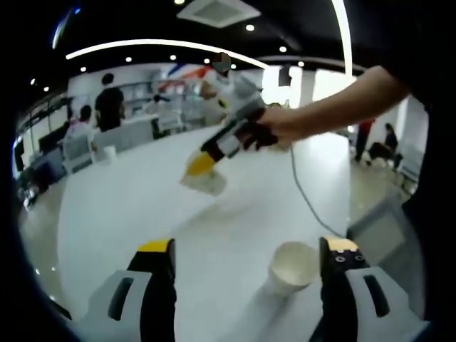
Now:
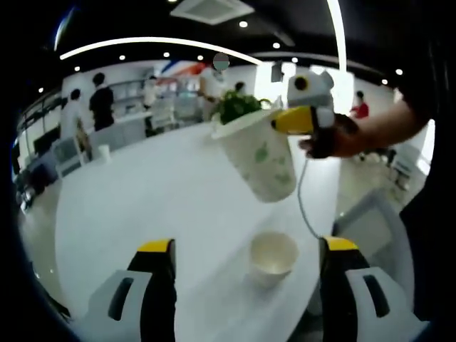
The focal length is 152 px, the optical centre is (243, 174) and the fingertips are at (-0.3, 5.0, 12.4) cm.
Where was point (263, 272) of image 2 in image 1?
[283, 282]
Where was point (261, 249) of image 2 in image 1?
[282, 259]
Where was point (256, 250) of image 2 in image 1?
[277, 261]
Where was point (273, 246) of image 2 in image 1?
[294, 257]
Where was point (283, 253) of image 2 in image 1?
[305, 264]
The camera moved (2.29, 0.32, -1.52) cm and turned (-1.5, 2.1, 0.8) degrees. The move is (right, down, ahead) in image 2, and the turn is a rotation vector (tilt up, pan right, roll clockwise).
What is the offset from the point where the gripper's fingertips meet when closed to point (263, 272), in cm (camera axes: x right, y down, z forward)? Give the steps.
Same point in image 1: (283, 282)
Lens distortion: too large to triangulate
Depth by eye ≈ 17.1 cm
Right of the camera ≈ 2.7 cm
Down from the camera ≈ 12.9 cm
From the fingertips = (right, down, depth) - fingertips = (2.7, 12.9, 17.1) - (-0.3, 5.0, 12.4) = (3.0, 7.9, 4.7) cm
Between the fingers? no
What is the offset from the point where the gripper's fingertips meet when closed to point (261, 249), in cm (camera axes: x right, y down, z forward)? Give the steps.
Same point in image 1: (282, 259)
Lens distortion: too large to triangulate
Depth by eye ≈ 20.3 cm
Right of the camera ≈ 2.7 cm
Down from the camera ≈ 10.8 cm
From the fingertips = (right, down, depth) - fingertips = (2.7, 10.8, 20.3) - (-0.3, 5.0, 12.4) = (3.0, 5.8, 7.9) cm
Between the fingers? no
